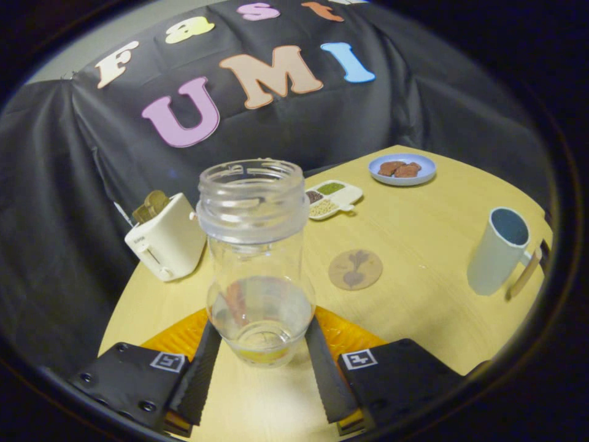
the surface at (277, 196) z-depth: 6.8 centimetres
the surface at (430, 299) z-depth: 21.7 centimetres
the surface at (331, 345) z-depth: 8.7 centimetres
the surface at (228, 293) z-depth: 8.8 centimetres
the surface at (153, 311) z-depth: 31.3 centimetres
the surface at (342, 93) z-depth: 64.8 centimetres
